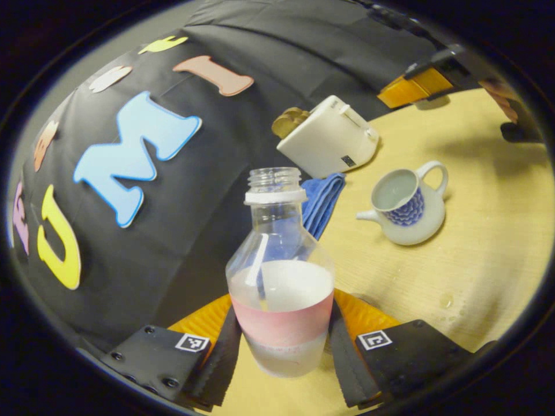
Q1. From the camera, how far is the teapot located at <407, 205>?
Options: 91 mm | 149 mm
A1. 149 mm

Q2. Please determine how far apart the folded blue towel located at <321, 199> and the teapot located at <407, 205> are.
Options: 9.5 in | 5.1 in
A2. 9.5 in

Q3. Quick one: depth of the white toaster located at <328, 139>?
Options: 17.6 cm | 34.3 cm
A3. 34.3 cm

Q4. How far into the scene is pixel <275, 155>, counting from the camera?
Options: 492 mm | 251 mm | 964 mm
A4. 492 mm

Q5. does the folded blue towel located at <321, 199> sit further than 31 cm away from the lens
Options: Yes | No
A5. Yes

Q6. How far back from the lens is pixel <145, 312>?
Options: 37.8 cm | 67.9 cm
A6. 37.8 cm

